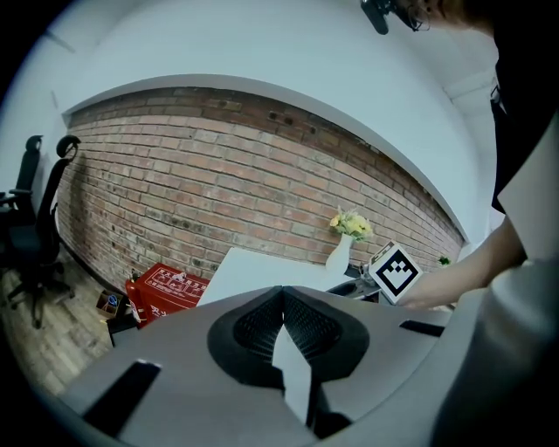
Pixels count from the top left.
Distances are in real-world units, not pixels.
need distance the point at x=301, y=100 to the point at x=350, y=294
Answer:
~64.7 centimeters
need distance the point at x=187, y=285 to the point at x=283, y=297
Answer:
~61.9 centimeters
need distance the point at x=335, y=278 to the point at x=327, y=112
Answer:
~71.9 centimeters
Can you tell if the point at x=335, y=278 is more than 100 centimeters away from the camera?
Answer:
No
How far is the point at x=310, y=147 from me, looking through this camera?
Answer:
~54.4 centimeters
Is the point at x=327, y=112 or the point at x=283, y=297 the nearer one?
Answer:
The point at x=283, y=297
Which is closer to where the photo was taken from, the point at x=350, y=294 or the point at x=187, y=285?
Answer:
The point at x=350, y=294
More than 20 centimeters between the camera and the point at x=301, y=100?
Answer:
Yes
